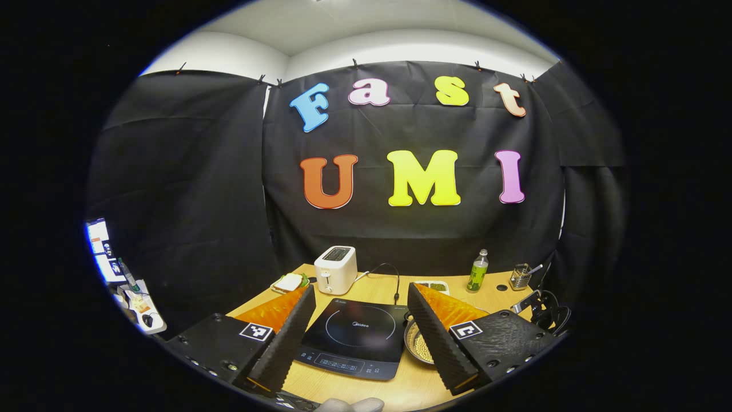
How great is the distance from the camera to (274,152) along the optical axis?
0.912 m

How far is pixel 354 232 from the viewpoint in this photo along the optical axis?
88.1cm

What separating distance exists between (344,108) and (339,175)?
40.5 cm

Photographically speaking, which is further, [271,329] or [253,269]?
[253,269]

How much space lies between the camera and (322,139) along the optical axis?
847mm

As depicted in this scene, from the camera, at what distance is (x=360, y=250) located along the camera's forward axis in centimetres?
88.1

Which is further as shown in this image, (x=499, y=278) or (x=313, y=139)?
(x=313, y=139)

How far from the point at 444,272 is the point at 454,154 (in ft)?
2.133

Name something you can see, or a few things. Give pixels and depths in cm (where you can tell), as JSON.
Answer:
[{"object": "white toaster", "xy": [335, 269], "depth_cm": 60.3}, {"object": "sandwich", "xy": [290, 282], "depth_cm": 63.7}, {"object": "cooktop", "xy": [354, 337], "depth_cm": 35.6}, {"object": "pot", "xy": [417, 346]}]

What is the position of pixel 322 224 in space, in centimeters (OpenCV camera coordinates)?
(-21.7, 8.6, 91.0)

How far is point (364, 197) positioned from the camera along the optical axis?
84.8 centimetres

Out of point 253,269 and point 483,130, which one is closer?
point 483,130

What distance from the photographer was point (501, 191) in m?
0.698

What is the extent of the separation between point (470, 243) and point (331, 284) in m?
0.661

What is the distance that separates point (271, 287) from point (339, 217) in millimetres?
491

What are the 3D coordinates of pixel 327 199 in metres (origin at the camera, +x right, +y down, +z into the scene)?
(-0.182, -0.055, 0.885)

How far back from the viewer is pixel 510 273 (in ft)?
1.962

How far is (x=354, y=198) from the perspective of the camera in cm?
85.8
